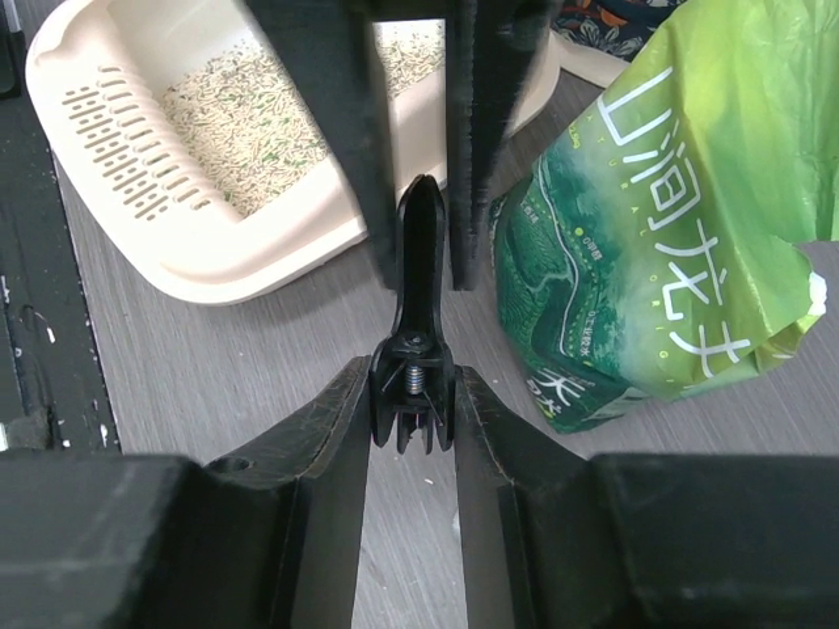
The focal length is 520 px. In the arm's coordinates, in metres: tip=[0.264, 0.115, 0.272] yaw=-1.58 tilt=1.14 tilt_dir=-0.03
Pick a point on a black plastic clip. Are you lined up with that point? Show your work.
Black plastic clip: pixel (412, 367)
Where the gripper would land if lowered vertically: (411, 375)
Gap right in the picture ≈ 0.000 m
Gap up in the picture ≈ 0.001 m
Picture right, in the arm's axes = (cos(yaw), sin(yaw)) = (cos(-1.58), sin(-1.58)) = (-0.009, -1.000)
Picture up, in the arm's axes = (-sin(yaw), cos(yaw)) = (1.000, -0.009)
Move = gap right × picture right + gap up × picture up = 0.000 × (-0.009, -1.000) + 0.001 × (1.000, -0.009) = (0.001, 0.000) m
New position = tip + move = (0.264, 0.115) + (0.001, 0.000) = (0.265, 0.115) m
Distance to move = √(0.001² + 0.000²) = 0.001 m
Lined up (within 0.02 m)? 0.001 < 0.02, so yes
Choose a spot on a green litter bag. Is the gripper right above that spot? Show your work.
Green litter bag: pixel (653, 275)
Where the gripper would land if lowered vertically: (411, 375)
Gap right in the picture ≈ 0.130 m
Gap up in the picture ≈ 0.068 m
Picture right, in the arm's axes = (cos(yaw), sin(yaw)) = (cos(-1.58), sin(-1.58)) = (-0.009, -1.000)
Picture up, in the arm's axes = (-sin(yaw), cos(yaw)) = (1.000, -0.009)
Move = gap right × picture right + gap up × picture up = 0.130 × (-0.009, -1.000) + 0.068 × (1.000, -0.009) = (0.067, -0.131) m
New position = tip + move = (0.264, 0.115) + (0.067, -0.131) = (0.331, -0.016) m
Distance to move = √(0.067² + (-0.131)²) = 0.147 m
Lined up (within 0.02 m)? 0.147 ≥ 0.02, so no
